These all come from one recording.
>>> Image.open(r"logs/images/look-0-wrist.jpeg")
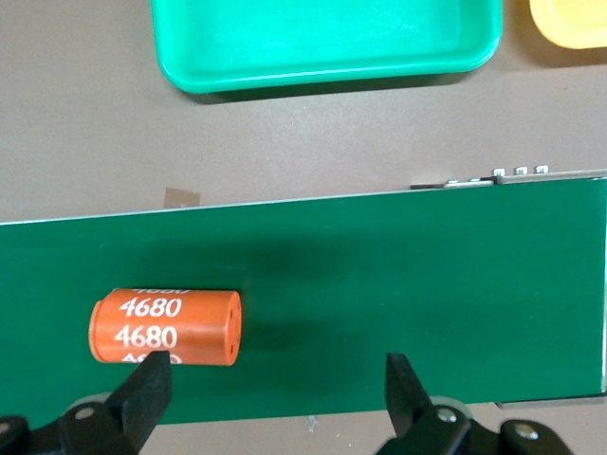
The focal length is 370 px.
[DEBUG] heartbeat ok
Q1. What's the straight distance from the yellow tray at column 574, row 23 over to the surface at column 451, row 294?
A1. The yellow tray at column 574, row 23 and the surface at column 451, row 294 are 9.3in apart.

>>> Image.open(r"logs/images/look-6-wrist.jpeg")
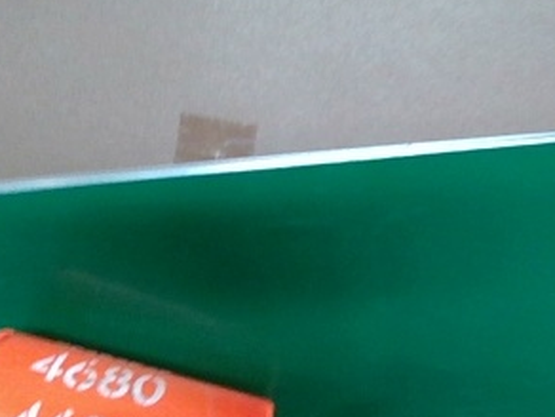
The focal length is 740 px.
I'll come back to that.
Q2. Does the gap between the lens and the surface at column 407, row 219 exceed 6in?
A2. yes

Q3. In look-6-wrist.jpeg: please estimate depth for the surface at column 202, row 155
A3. The surface at column 202, row 155 lies at roughly 11.1in from the camera.

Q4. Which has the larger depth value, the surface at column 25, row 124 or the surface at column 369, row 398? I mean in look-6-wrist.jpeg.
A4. Comparing the surface at column 25, row 124 with the surface at column 369, row 398, the object at greater depth is the surface at column 25, row 124.

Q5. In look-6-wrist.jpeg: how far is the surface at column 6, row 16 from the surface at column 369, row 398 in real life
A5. The Euclidean distance from the surface at column 369, row 398 to the surface at column 6, row 16 measures 7.5in.

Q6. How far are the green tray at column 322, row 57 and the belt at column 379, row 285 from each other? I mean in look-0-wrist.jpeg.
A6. The estimated distance from the belt at column 379, row 285 to the green tray at column 322, row 57 is 7.2in.

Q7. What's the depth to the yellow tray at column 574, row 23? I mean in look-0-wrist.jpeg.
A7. The range from the camera to the yellow tray at column 574, row 23 is 11.2in.

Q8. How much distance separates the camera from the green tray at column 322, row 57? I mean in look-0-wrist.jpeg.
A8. The green tray at column 322, row 57 lies at roughly 11.4in from the camera.

